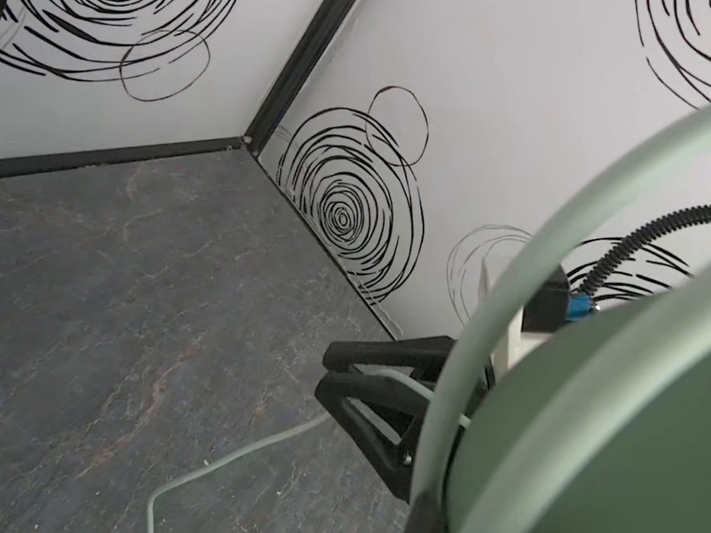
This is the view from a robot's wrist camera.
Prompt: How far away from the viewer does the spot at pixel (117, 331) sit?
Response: 64.5 centimeters

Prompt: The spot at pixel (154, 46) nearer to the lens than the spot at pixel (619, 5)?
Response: no

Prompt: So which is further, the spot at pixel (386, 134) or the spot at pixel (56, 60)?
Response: the spot at pixel (386, 134)

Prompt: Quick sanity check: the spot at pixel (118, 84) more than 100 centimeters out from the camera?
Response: no

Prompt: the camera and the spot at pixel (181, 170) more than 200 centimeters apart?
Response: no

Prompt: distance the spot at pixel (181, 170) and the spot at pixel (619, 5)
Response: 65.1 centimeters

